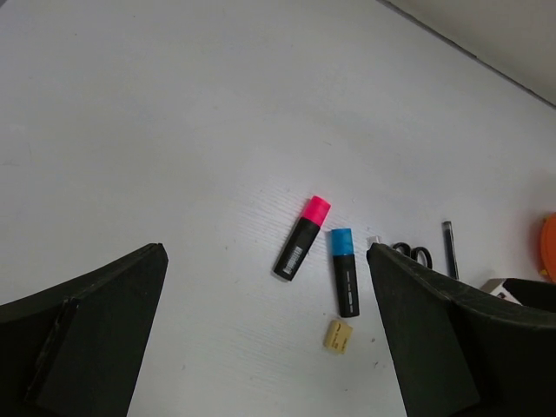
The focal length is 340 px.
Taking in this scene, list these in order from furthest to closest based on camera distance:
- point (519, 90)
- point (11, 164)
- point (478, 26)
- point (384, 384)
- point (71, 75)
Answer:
point (519, 90), point (478, 26), point (384, 384), point (71, 75), point (11, 164)

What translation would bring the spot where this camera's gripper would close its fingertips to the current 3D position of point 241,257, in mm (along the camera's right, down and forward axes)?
(-37, 33, 230)

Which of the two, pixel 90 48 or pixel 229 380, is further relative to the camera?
pixel 90 48

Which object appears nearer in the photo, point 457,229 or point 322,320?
point 322,320

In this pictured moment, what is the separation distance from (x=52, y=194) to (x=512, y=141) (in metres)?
0.655

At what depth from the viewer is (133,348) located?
0.117 meters

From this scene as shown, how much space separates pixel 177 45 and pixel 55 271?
29.0cm

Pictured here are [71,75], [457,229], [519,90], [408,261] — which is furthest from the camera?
[519,90]

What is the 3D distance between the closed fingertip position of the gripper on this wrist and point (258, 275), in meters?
0.238

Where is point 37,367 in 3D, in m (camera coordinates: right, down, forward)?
(-0.052, 0.033, 0.072)

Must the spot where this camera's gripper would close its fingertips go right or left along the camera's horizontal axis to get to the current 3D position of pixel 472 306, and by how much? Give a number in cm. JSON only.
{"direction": "right", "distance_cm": 5.1}

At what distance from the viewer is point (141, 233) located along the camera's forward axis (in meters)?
0.353

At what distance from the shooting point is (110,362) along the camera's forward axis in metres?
0.102

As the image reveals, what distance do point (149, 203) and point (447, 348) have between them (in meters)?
0.336

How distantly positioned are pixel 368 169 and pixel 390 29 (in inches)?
9.62

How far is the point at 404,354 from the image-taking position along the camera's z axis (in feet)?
0.364

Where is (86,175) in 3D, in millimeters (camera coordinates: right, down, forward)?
(-201, -39, 349)

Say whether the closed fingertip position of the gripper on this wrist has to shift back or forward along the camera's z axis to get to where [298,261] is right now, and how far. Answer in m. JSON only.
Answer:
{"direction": "forward", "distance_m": 0.236}

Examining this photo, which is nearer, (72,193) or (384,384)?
(72,193)

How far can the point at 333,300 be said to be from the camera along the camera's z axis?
40.1cm

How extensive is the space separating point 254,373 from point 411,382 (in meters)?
0.285

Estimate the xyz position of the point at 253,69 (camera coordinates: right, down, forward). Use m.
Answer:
(-0.035, -0.184, 0.435)

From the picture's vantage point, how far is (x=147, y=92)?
388mm

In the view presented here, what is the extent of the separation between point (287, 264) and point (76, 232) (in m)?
0.218

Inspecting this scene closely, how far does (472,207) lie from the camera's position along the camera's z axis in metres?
0.496

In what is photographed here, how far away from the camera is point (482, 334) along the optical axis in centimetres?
6.8

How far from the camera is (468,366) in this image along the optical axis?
73mm
